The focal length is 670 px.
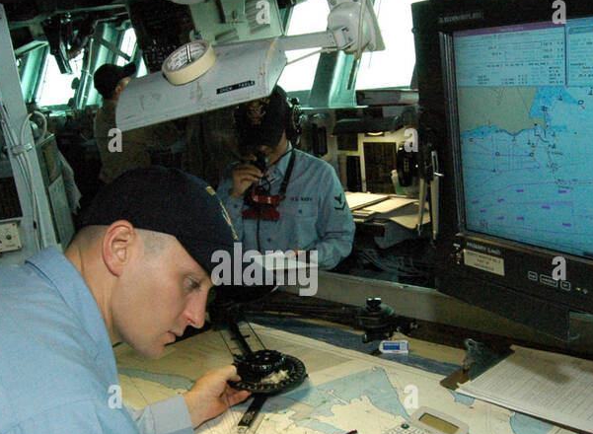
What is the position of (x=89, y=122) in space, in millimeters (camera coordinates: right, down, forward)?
(-2614, -1160, 8593)

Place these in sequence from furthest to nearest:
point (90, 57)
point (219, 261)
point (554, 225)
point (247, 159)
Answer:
1. point (90, 57)
2. point (247, 159)
3. point (554, 225)
4. point (219, 261)

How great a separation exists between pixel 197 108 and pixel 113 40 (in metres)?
9.41

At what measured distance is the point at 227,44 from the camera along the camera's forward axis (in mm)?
1418

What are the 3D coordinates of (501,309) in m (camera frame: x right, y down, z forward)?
(0.47, 0.21, 1.54)

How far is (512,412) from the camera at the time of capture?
1.52 m

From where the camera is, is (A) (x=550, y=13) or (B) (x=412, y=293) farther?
(B) (x=412, y=293)

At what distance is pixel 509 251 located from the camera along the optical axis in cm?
151

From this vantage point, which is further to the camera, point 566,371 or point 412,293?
point 412,293

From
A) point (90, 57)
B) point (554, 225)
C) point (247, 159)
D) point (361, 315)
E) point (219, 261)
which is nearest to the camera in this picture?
point (219, 261)

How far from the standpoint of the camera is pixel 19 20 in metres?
5.05

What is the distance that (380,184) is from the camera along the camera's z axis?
420 centimetres

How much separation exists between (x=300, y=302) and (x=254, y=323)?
19cm

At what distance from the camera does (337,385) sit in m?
1.71

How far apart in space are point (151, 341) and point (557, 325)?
2.78 feet

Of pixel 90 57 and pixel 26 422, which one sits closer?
pixel 26 422

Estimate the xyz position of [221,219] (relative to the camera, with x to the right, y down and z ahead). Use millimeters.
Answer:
(-128, 6, 1149)

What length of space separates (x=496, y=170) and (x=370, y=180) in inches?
107

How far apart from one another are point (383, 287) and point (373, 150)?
2157mm

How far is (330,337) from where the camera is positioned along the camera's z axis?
2037 mm

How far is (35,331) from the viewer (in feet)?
2.97

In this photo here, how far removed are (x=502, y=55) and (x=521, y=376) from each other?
76 cm

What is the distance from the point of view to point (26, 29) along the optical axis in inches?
293
